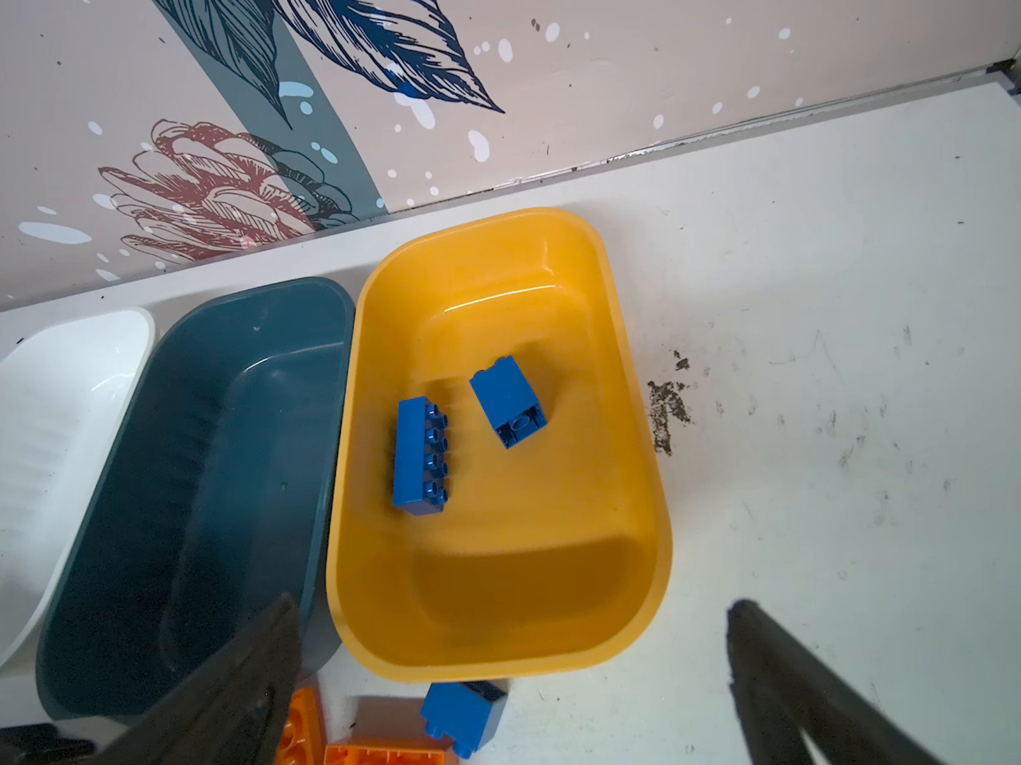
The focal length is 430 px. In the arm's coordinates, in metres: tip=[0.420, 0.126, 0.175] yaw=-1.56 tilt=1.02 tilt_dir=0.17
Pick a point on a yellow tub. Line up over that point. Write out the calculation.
Yellow tub: pixel (522, 582)
Going straight down, the gripper lands at: (587, 634)
Error right in the image ≈ -0.035 m
Error up in the image ≈ 0.024 m
Image right, in the arm's axes = (cos(yaw), sin(yaw)) = (cos(-1.56), sin(-1.56)) = (0.011, -1.000)
Image up, in the arm's axes = (-sin(yaw), cos(yaw)) = (1.000, 0.011)
Move = error right × image right + error up × image up = -0.035 × (0.011, -1.000) + 0.024 × (1.000, 0.011) = (0.024, 0.035) m
Target = tip + move = (0.420, 0.126) + (0.024, 0.035) = (0.444, 0.161) m
Length of the move = √(0.024² + 0.035²) = 0.042 m
Lined up already (within 0.02 m)? 0.042 ≥ 0.02, so no
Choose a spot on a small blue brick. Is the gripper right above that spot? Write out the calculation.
Small blue brick: pixel (513, 410)
Going straight down, the gripper lands at: (587, 634)
Error right in the image ≈ -0.029 m
Error up in the image ≈ 0.108 m
Image right, in the arm's axes = (cos(yaw), sin(yaw)) = (cos(-1.56), sin(-1.56)) = (0.011, -1.000)
Image up, in the arm's axes = (-sin(yaw), cos(yaw)) = (1.000, 0.011)
Move = error right × image right + error up × image up = -0.029 × (0.011, -1.000) + 0.108 × (1.000, 0.011) = (0.108, 0.030) m
Target = tip + move = (0.420, 0.126) + (0.108, 0.030) = (0.528, 0.156) m
Length of the move = √(0.108² + 0.030²) = 0.112 m
Lined up (within 0.02 m)? 0.112 ≥ 0.02, so no
